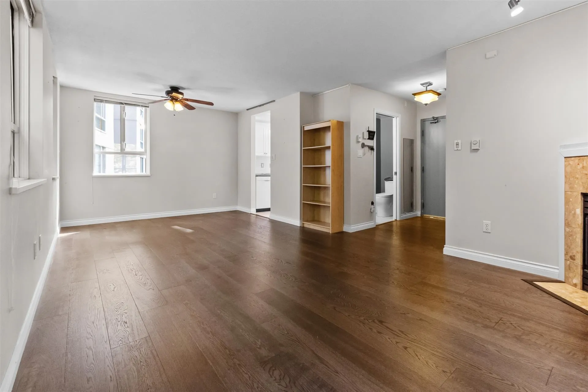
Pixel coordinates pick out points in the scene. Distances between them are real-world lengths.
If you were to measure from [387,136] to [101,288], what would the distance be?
6748 mm

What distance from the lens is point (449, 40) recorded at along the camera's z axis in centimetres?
309

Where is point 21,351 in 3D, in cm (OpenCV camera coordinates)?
(-147, 84, 150)

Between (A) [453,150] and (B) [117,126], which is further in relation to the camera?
(B) [117,126]

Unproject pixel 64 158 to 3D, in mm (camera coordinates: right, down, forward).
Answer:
(-4123, -680, 4992)

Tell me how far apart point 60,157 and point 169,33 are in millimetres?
3591

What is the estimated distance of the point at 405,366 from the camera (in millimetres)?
1412

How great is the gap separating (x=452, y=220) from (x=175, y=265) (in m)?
3.24

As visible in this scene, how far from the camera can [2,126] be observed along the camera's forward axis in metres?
1.29

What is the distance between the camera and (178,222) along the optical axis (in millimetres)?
5492

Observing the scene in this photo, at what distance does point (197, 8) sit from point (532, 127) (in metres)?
3.38

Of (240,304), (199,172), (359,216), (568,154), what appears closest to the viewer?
(240,304)

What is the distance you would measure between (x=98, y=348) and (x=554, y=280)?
3.62 metres

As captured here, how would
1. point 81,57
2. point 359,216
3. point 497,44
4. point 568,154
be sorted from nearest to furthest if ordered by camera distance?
point 568,154, point 497,44, point 81,57, point 359,216

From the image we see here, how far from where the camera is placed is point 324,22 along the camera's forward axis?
275 centimetres

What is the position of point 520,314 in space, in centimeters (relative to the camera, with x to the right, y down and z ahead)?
(158, 83, 193)

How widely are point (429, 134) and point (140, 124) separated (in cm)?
615

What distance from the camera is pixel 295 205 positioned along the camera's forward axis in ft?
17.6

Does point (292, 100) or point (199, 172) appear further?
point (199, 172)

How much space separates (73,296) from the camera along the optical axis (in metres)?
2.24

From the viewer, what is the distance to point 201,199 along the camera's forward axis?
6.70 meters

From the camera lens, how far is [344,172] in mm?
4855
